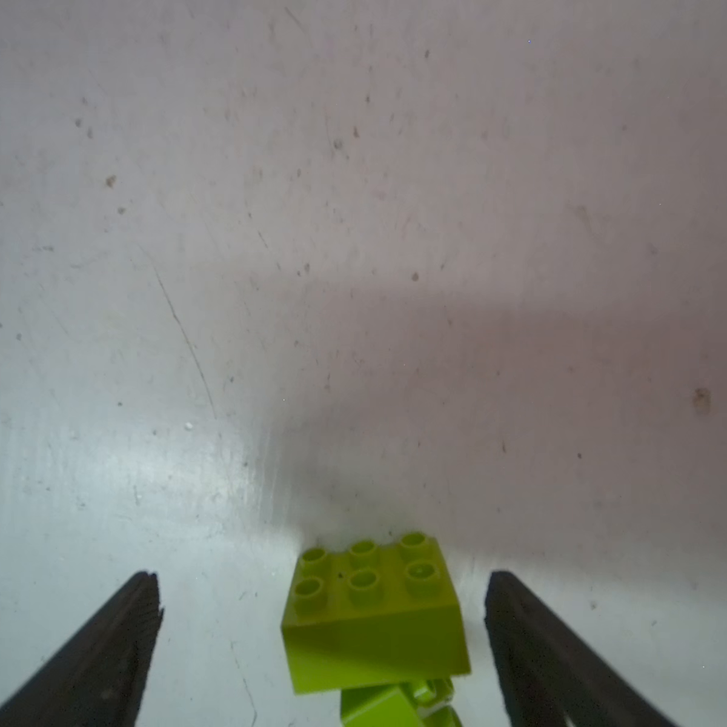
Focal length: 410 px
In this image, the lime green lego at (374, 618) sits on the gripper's right.
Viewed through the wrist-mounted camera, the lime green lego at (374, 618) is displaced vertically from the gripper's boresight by 1.6 cm down.
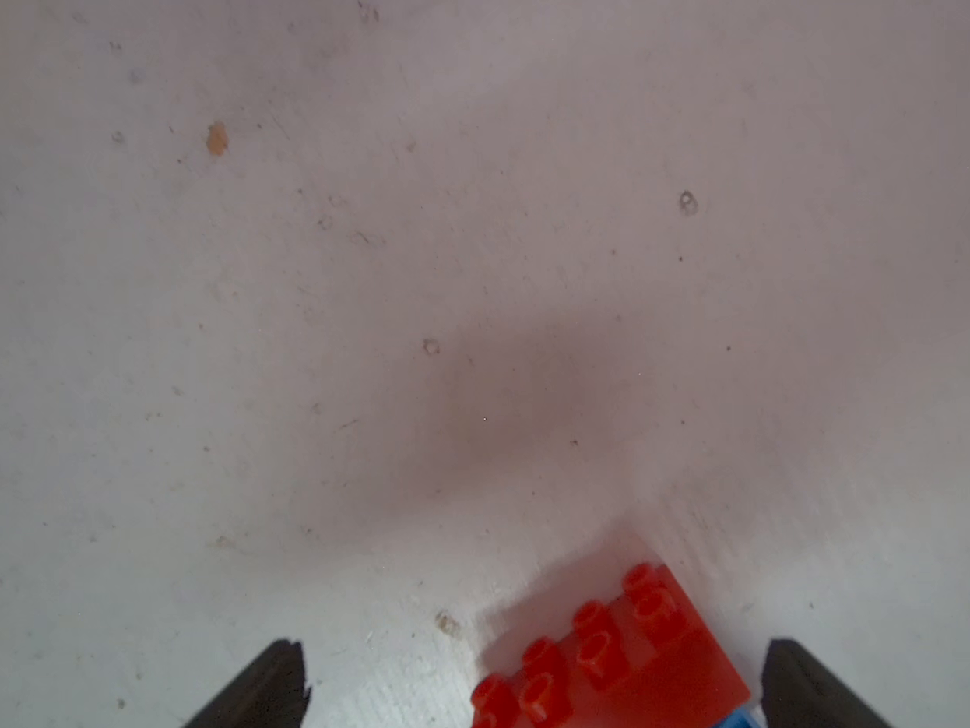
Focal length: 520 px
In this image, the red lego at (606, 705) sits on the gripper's right.
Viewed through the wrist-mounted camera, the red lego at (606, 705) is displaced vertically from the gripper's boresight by 2.5 cm down.
